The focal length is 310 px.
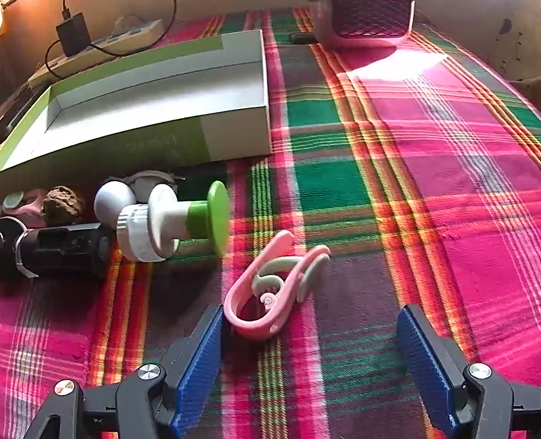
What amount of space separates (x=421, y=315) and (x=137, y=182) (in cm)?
15.6

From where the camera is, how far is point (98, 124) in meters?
0.241

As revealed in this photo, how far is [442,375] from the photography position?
0.217 feet

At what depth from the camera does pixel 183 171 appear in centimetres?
18.6

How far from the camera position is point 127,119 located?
0.779 feet

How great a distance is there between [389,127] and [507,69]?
1.810 ft

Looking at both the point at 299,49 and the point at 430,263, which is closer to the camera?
the point at 430,263

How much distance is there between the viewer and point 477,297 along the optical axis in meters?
0.115

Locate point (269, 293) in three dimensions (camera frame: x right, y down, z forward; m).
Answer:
(-0.001, 0.030, 0.126)

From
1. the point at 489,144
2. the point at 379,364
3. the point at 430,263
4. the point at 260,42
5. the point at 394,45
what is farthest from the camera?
the point at 394,45

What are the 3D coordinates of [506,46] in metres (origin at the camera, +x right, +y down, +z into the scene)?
(0.478, -0.379, 0.436)

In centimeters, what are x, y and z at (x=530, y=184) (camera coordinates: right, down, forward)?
(17.1, -2.6, 15.3)

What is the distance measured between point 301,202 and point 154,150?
9.3 cm

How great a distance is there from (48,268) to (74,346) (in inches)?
1.71

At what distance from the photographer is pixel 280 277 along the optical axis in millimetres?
132

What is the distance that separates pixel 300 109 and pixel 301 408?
19.2cm

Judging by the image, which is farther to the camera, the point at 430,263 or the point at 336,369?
the point at 430,263

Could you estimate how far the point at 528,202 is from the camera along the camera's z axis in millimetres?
144

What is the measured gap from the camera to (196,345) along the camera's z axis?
0.089 m

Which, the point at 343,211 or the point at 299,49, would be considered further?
the point at 299,49

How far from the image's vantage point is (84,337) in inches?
4.89

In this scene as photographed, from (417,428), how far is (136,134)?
0.198 metres

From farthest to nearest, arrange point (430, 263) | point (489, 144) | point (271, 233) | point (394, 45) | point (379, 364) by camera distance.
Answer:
point (394, 45)
point (489, 144)
point (271, 233)
point (430, 263)
point (379, 364)
